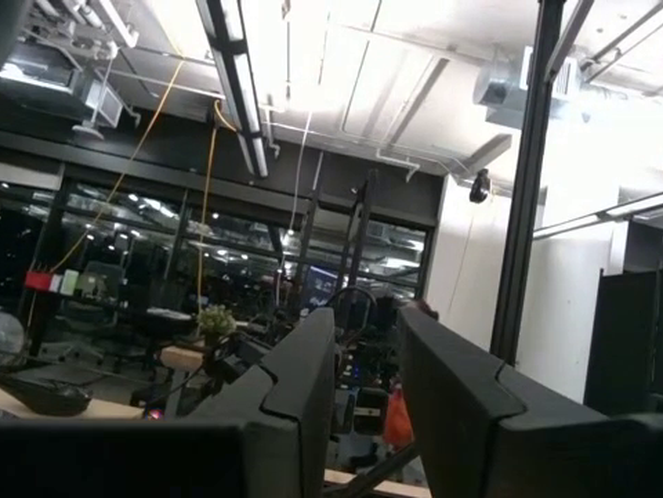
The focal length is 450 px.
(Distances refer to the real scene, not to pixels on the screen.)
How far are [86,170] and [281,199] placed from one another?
6.677ft

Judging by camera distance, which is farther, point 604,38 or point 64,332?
point 64,332

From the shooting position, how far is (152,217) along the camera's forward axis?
4568 millimetres

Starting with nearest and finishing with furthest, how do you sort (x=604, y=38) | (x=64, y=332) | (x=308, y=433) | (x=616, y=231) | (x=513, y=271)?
(x=308, y=433), (x=513, y=271), (x=604, y=38), (x=616, y=231), (x=64, y=332)

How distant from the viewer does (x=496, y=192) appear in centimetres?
429.3

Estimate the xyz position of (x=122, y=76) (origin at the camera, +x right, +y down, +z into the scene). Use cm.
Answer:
(-193.0, -158.4, 409.9)

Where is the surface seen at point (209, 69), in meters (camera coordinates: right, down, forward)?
(-1.007, -1.471, 3.677)

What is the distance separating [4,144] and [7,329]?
2.065m

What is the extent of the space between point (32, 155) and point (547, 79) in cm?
516.8

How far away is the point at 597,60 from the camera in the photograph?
2.589m

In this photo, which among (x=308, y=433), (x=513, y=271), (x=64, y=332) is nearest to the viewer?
(x=308, y=433)

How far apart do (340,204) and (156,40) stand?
2.167 meters

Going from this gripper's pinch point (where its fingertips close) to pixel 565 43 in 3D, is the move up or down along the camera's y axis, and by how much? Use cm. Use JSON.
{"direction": "up", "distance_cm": 38.9}

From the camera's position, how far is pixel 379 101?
354.1 cm

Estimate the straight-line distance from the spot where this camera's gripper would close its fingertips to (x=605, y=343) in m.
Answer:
2.764

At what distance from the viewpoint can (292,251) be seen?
4580 mm

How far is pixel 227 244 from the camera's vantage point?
179.57 inches

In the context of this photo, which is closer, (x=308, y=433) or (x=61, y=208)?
(x=308, y=433)

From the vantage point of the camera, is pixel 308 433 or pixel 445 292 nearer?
pixel 308 433

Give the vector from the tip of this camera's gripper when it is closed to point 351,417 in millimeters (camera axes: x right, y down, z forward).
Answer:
(18, 208, 497)

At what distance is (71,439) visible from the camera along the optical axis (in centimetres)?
3.5

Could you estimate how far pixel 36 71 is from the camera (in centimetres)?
364.1

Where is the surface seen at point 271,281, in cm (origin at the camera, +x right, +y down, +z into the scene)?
(-60.9, 32.9, 453.2)

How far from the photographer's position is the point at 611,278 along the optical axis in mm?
2469

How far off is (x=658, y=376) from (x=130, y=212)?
446.5 centimetres

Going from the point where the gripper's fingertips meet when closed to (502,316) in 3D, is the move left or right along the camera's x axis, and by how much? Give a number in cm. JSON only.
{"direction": "right", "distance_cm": 29.2}

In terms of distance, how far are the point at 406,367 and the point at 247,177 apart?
464.2 cm
